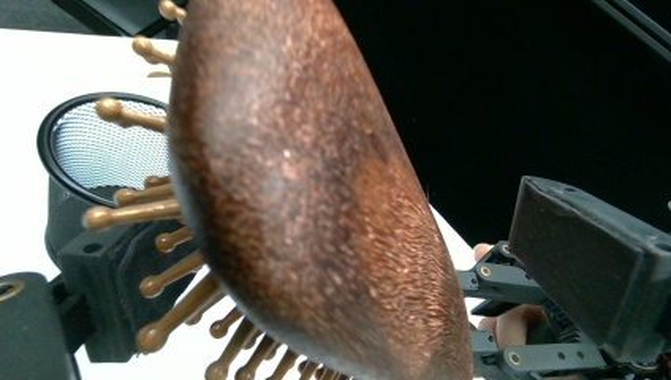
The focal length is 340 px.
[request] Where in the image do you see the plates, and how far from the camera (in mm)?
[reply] plates not found
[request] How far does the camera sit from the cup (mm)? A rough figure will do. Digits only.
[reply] 221
